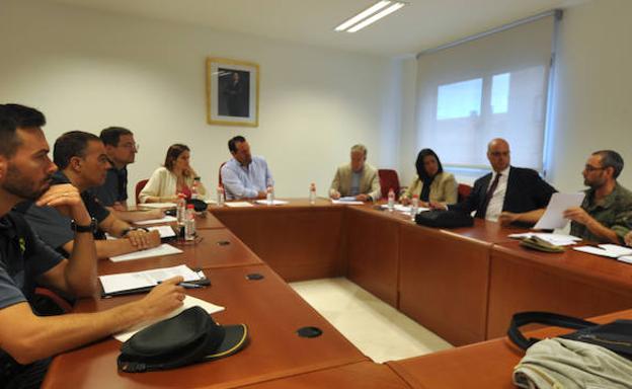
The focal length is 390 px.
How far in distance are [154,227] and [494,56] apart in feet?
13.5

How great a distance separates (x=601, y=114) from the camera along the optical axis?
3594 millimetres

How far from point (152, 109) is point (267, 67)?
1.56 metres

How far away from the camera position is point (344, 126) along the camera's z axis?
5758 mm

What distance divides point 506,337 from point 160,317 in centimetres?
93

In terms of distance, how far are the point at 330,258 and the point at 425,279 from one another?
1.20m

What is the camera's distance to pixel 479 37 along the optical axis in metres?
4.66

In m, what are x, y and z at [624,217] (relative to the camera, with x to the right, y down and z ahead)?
(1.77, 0.13, 2.23)

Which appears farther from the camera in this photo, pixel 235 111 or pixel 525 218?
pixel 235 111

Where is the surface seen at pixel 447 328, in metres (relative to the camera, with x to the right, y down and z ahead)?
(0.84, 0.86, 2.50)

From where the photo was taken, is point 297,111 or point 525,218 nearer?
point 525,218

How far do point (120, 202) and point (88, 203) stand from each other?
1.28 meters

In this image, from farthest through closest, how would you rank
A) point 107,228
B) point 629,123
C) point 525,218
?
point 629,123, point 525,218, point 107,228

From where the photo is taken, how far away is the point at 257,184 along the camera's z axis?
4.40 metres

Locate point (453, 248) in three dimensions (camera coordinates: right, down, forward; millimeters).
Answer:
(849, 335, 2408)

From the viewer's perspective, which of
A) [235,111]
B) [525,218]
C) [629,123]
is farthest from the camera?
[235,111]

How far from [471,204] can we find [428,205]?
1.66ft

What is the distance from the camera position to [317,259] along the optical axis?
12.0 ft

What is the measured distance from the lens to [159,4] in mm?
3971

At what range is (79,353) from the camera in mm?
935

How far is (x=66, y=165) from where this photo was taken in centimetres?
190

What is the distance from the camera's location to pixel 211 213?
318 centimetres
